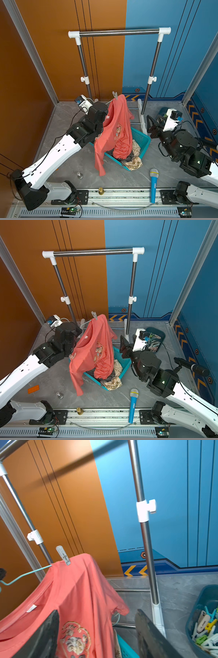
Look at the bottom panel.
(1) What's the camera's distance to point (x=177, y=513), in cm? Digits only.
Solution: 55.5
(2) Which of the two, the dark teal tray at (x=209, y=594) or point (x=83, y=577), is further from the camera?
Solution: dark teal tray at (x=209, y=594)
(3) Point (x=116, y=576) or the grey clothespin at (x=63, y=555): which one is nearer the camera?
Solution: grey clothespin at (x=63, y=555)
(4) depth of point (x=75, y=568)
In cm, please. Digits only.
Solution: 32.6
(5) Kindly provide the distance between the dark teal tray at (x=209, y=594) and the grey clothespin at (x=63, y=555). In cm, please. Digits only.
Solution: 53.7
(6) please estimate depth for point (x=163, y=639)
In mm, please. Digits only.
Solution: 69
